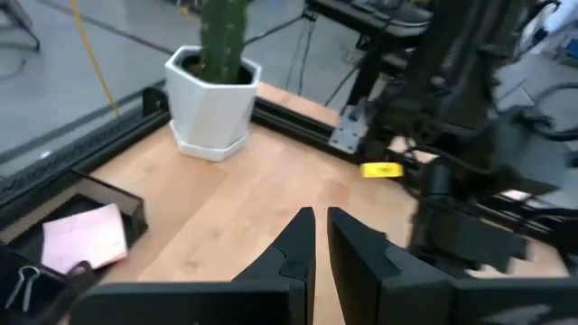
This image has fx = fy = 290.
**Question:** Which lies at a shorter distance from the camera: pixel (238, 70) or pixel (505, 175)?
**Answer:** pixel (505, 175)

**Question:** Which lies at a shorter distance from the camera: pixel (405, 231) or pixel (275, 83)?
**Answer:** pixel (405, 231)

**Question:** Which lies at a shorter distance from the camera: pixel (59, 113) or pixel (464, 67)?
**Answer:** pixel (464, 67)

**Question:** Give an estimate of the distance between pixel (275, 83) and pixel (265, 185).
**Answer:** 235.0 centimeters

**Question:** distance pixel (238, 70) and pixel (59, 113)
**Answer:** 184.6 centimeters

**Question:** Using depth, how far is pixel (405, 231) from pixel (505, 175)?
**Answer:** 24.4 centimeters

